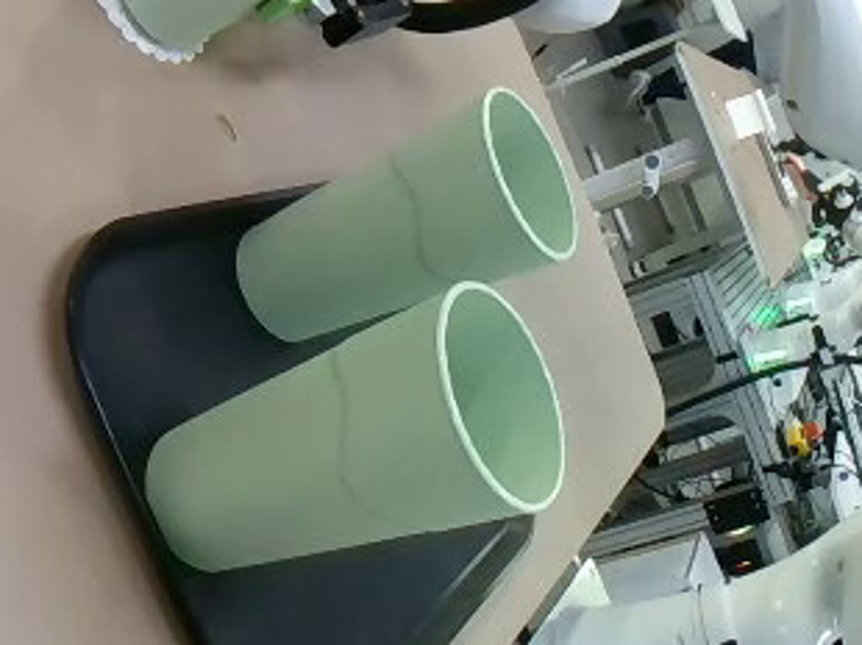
Measured along its longest side, the cup at column 421, row 426 is about 168 mm.
The cup at column 421, row 426 is roughly 69 mm across.
The image puts the cup at column 421, row 426 at a depth of 322 mm.
